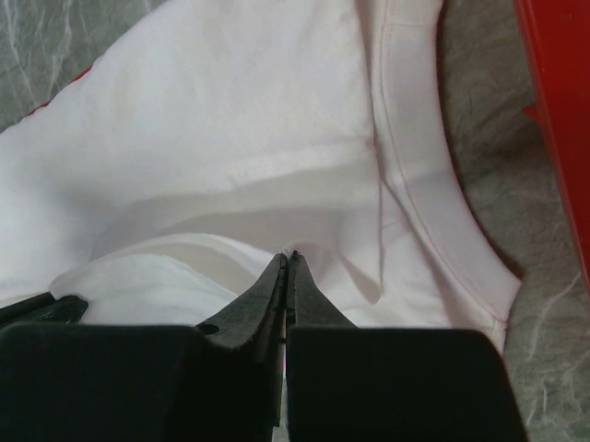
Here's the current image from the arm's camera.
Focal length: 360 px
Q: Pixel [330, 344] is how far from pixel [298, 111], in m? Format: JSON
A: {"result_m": 0.165}
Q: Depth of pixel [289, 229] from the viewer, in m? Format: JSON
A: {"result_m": 0.210}
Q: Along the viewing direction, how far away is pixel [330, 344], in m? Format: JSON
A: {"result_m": 0.033}
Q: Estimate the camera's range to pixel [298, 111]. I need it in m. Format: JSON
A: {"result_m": 0.184}
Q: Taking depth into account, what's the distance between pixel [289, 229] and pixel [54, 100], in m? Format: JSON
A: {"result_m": 0.160}
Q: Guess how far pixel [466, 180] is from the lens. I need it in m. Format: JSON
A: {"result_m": 0.180}
